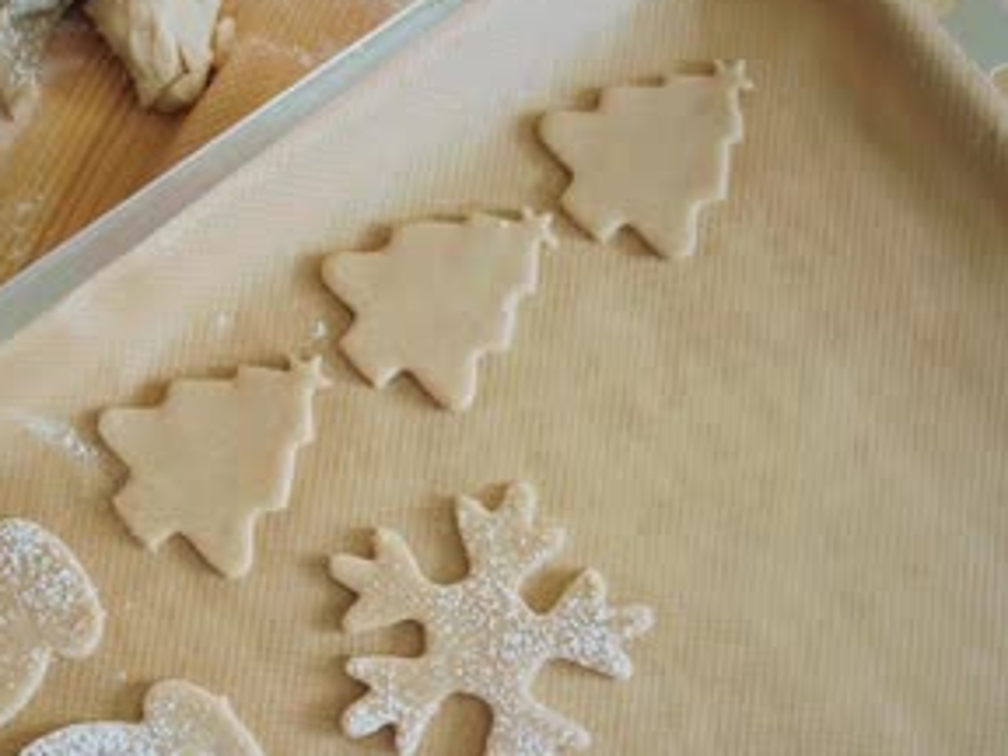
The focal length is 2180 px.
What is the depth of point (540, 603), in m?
0.552
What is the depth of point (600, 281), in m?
0.573
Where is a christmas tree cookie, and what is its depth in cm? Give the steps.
Position in the image: (439, 299)
Edge pixels: (344, 355), (547, 232)
Size in pixels = √((547 − 344)² + (355 − 232)²) = 237 px
Physical size ≈ 6.1 cm
Distance = focal length × physical size ÷ size in pixels = 2180 × 6.1 ÷ 237 = 56.1 cm
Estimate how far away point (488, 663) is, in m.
0.539
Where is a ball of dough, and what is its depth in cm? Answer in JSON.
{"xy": [162, 5], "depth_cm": 57.5}
